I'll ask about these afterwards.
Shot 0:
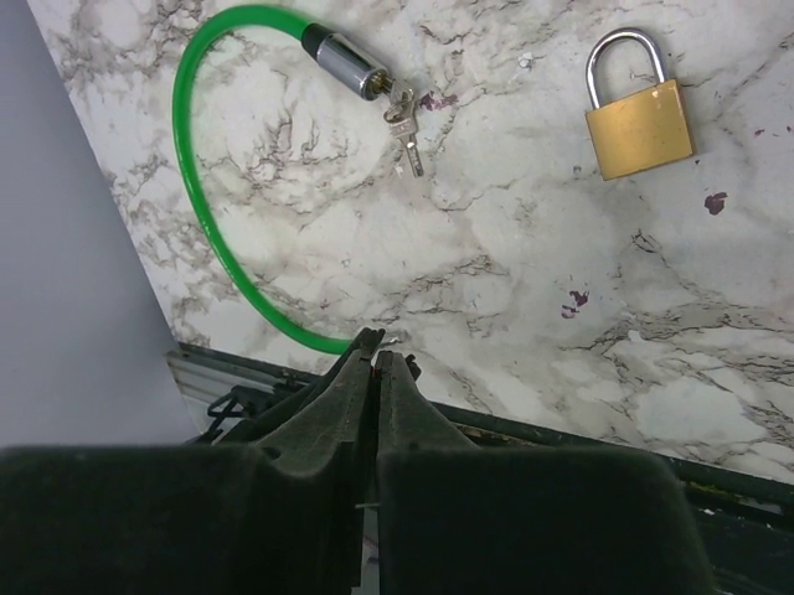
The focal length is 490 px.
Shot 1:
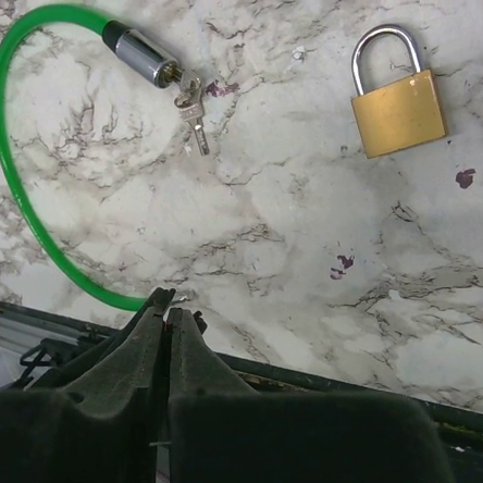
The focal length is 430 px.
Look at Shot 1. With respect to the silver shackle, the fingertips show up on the left side of the frame.
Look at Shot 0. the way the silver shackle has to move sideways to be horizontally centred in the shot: left.
